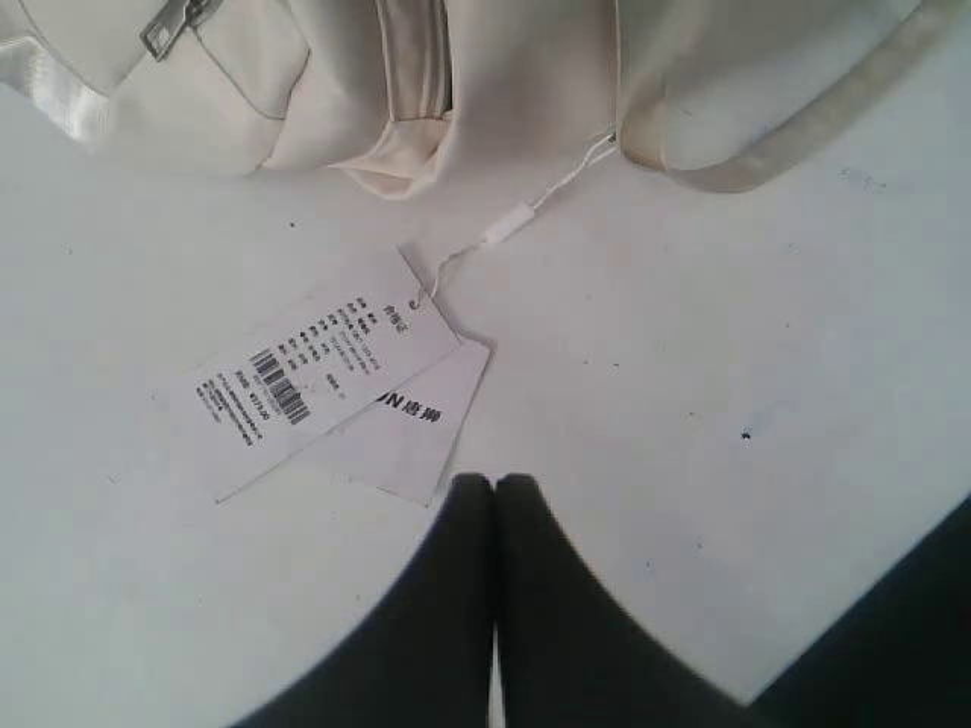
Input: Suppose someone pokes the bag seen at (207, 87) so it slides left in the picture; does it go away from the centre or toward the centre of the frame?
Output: away from the centre
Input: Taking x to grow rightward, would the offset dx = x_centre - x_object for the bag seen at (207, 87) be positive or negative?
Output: positive
